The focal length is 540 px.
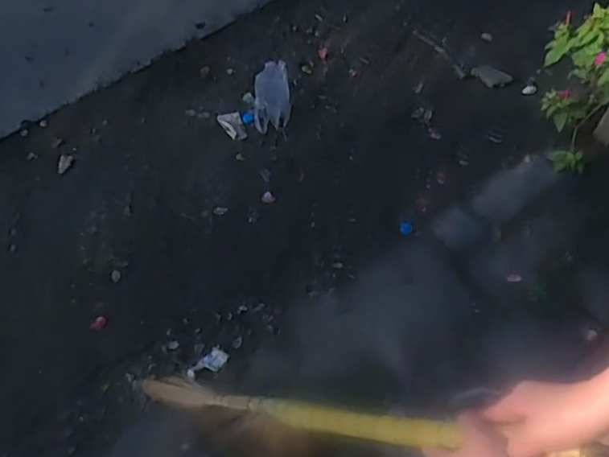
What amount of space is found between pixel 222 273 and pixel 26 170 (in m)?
0.67

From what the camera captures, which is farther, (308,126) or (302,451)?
(308,126)

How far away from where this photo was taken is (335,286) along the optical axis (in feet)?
4.39

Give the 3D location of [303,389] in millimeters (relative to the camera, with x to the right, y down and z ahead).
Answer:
(-2, 349, 1177)

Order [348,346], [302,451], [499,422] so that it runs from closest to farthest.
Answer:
1. [499,422]
2. [302,451]
3. [348,346]

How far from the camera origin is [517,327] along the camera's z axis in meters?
1.27

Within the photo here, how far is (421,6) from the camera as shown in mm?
1859

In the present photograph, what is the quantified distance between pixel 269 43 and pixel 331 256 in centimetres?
80.8

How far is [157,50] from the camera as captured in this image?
1.75 m

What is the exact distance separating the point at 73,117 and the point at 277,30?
0.71m

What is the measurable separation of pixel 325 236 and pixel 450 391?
0.49 metres

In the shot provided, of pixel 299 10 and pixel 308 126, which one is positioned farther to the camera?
pixel 299 10

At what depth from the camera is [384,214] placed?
1440 mm

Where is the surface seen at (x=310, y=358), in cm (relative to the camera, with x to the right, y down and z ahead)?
(1.3, 29.0, 121.4)

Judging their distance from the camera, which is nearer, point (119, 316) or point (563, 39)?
point (119, 316)

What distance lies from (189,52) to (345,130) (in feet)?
1.93

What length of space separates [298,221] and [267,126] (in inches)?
13.19

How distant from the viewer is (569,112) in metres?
1.56

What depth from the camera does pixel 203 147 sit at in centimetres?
158.2

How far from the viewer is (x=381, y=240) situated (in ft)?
4.61

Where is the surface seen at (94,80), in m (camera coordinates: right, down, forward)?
(-0.652, -0.461, 1.690)

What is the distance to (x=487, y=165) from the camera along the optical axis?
5.018ft

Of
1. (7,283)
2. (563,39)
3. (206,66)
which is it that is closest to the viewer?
(7,283)
